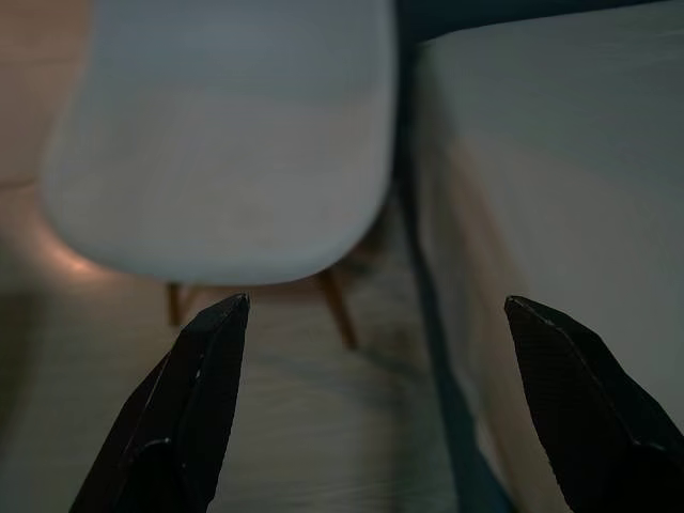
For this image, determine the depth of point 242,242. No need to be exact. Roughly 47 cm.
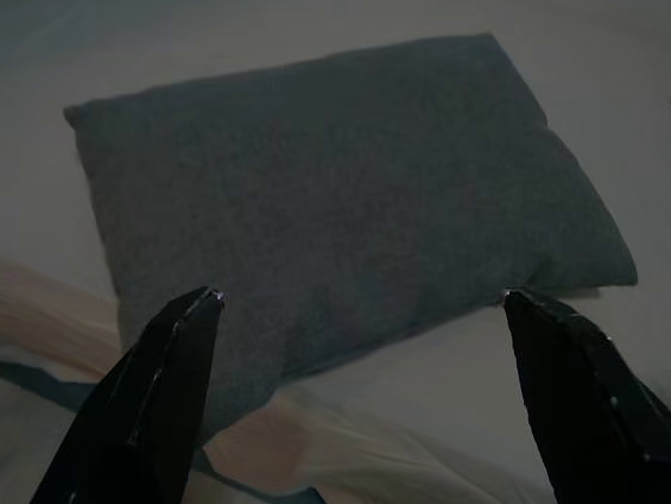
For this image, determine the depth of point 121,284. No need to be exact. Roughly 31 cm.
